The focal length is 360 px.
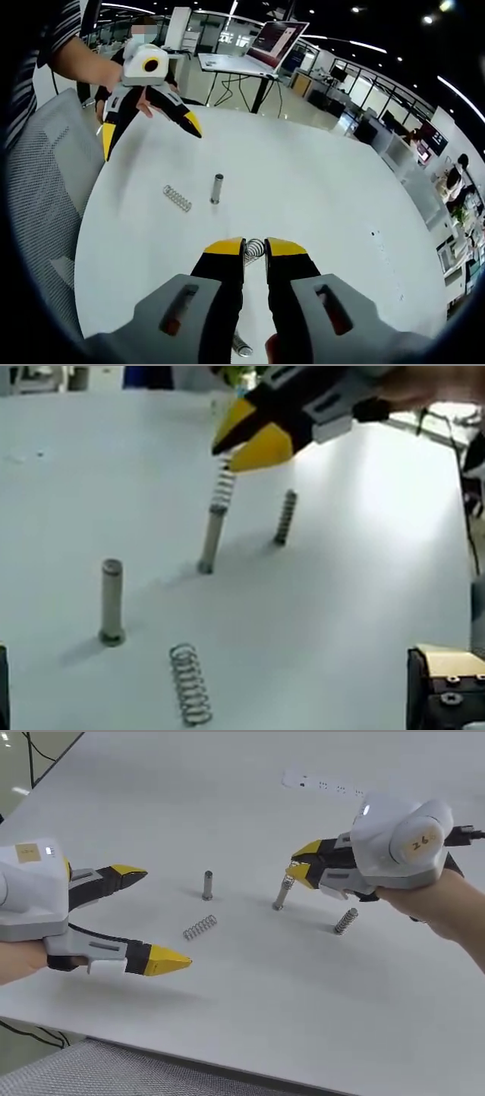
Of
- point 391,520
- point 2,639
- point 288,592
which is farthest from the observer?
point 391,520

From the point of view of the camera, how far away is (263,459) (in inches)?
9.64

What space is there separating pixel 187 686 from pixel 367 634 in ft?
0.494

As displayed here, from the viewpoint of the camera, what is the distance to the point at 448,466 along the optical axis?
1129mm

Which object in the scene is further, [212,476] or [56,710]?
[212,476]

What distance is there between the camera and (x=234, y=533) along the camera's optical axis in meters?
0.374

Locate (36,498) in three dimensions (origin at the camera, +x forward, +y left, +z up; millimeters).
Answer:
(344, 227, 50)

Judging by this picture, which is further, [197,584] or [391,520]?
[391,520]

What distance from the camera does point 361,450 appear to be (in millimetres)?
960

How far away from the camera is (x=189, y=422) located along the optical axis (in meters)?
0.848

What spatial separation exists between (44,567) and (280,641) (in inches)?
7.44

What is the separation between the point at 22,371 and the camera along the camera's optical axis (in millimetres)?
2112

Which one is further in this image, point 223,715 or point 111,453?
point 111,453

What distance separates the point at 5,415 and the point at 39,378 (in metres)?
2.138

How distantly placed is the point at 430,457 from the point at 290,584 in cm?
116.2

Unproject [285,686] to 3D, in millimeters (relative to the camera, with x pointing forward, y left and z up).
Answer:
(210, -28, -87)

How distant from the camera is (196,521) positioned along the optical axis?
1.246 feet

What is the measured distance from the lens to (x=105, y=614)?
199mm

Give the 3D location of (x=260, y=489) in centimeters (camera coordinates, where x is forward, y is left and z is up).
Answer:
(50.9, -2.6, 8.3)

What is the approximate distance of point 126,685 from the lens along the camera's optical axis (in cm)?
18.5

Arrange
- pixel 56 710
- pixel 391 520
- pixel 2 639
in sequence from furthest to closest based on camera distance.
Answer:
pixel 391 520 → pixel 2 639 → pixel 56 710

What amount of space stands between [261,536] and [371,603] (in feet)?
0.448

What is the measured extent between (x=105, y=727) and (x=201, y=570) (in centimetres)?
16.6
